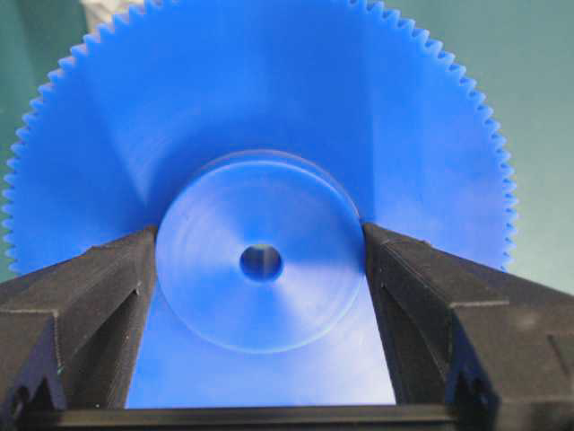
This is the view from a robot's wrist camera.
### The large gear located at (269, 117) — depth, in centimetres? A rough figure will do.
approximately 18 centimetres

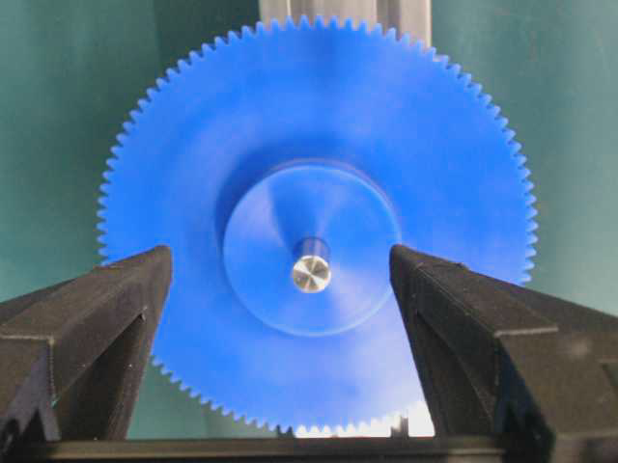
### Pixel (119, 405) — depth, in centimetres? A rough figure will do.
approximately 13 centimetres

